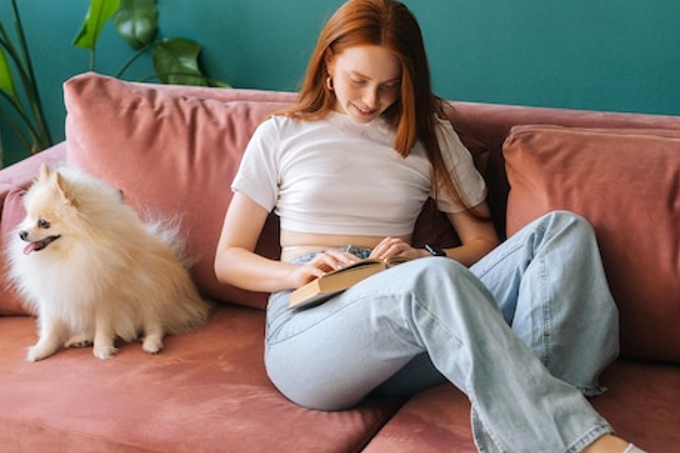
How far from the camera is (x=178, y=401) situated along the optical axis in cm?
194

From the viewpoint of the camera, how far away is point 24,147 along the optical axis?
3.71m

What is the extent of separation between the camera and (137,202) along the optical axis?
233 centimetres

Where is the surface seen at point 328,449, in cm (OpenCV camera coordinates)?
(-2, 37, 178)

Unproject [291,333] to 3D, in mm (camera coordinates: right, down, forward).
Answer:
(-88, 193, 1934)

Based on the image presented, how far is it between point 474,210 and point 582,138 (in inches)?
10.1

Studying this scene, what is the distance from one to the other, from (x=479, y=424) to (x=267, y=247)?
2.39 ft

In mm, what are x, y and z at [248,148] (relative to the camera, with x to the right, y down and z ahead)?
(-186, -157, 2190)

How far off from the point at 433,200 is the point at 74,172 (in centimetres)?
73

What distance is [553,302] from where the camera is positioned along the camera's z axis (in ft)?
5.99

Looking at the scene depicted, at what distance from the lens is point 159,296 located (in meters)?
2.19

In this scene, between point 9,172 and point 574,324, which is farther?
point 9,172

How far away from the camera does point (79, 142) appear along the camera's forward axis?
7.97ft

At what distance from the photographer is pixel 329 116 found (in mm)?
2187

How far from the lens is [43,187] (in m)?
2.14

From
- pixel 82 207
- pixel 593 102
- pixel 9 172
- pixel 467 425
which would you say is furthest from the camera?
pixel 593 102

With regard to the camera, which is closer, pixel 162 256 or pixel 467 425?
pixel 467 425

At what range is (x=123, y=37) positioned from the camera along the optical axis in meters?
3.44

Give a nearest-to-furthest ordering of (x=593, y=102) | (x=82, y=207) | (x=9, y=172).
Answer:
(x=82, y=207), (x=9, y=172), (x=593, y=102)

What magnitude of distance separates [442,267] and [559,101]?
60.1 inches

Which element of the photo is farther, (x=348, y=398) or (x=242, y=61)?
(x=242, y=61)

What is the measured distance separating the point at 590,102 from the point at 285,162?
49.4 inches

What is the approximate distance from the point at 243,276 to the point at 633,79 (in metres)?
1.46
